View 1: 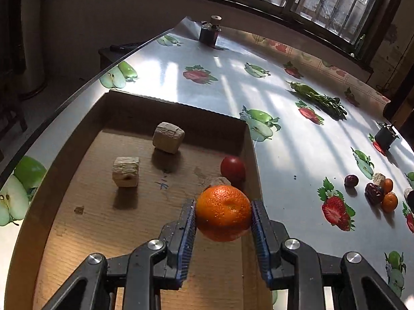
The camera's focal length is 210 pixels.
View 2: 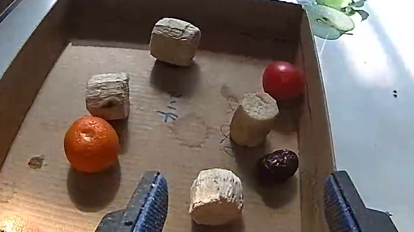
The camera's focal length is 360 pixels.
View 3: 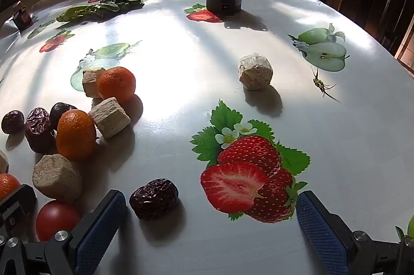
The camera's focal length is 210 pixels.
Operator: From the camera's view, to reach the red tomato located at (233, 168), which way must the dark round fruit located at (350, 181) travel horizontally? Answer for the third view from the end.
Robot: left
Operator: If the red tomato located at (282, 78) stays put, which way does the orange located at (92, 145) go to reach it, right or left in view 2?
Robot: right
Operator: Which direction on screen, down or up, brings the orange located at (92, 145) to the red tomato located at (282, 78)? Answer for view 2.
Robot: up
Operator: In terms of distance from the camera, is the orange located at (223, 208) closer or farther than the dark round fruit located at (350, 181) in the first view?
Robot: closer
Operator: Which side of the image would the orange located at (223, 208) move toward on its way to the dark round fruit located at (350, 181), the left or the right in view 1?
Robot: right
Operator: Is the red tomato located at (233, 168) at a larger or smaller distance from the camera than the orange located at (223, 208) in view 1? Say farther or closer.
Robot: farther
